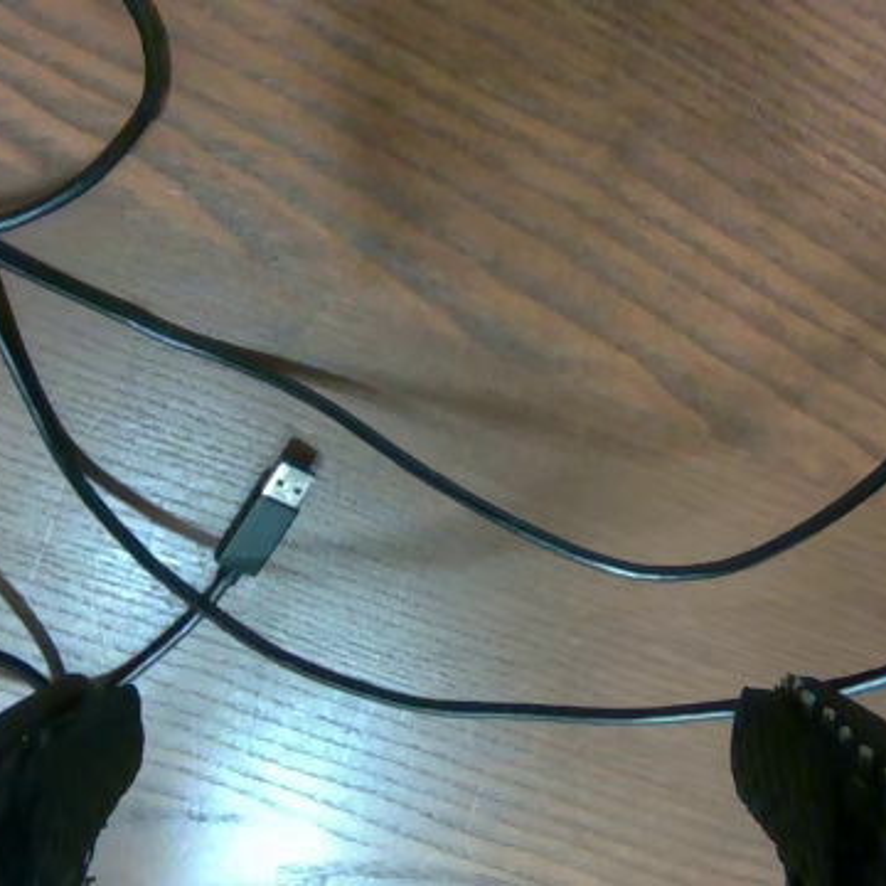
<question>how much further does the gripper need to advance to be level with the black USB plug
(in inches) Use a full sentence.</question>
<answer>The fingertips would draw level with the black USB plug after a forward move of 5 inches.</answer>
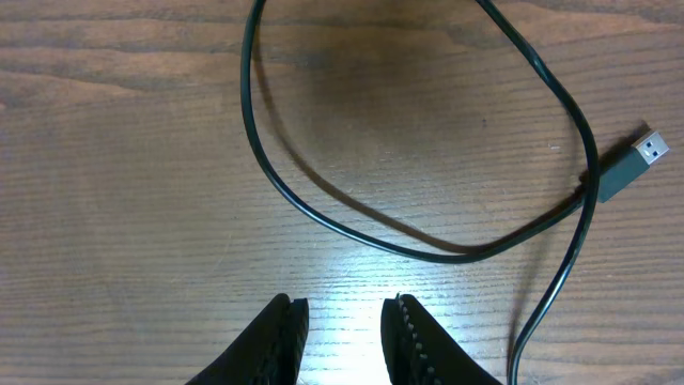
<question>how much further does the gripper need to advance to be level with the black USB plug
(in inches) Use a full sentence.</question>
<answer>The fingertips would draw level with the black USB plug after a forward move of 3 inches.</answer>
